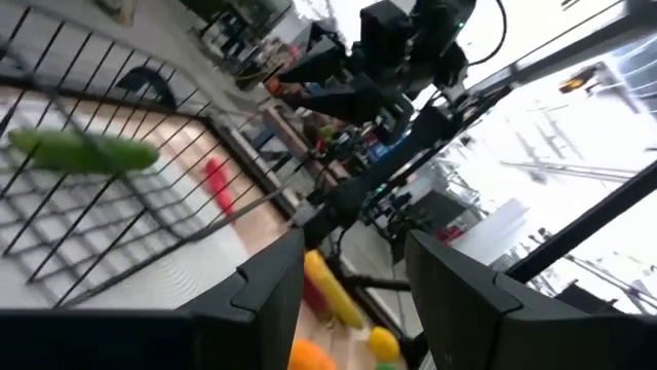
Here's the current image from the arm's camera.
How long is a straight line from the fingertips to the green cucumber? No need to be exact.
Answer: about 34 centimeters
